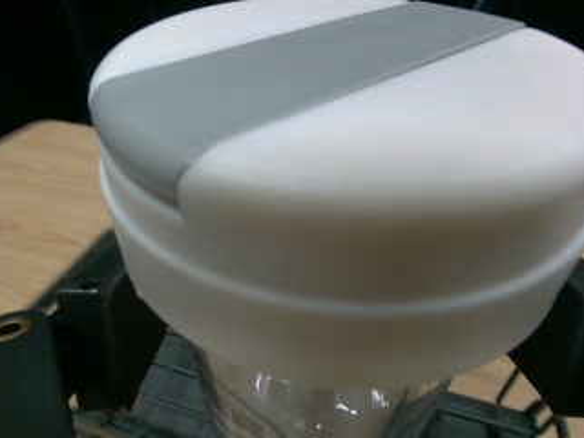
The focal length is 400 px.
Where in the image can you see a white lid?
(353,183)

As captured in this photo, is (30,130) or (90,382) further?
(30,130)

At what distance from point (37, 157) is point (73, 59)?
20.38 inches

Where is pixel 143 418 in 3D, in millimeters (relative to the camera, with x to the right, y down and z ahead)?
(-78, 104, 204)

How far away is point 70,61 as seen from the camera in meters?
0.868

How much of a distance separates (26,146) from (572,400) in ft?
1.888

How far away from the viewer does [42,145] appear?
49.1 centimetres

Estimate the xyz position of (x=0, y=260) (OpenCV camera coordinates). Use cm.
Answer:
(-24.8, 3.5, 33.0)

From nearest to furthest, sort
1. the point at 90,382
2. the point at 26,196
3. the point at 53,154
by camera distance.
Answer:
1. the point at 90,382
2. the point at 26,196
3. the point at 53,154

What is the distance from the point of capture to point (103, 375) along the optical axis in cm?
6.8

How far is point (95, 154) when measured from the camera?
0.473 meters

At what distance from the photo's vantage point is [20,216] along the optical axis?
1.237 feet

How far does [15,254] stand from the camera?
13.21 inches

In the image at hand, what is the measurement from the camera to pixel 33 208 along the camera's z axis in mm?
386

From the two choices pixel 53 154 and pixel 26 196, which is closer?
pixel 26 196

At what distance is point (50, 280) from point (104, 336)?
0.980ft

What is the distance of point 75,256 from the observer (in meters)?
0.336
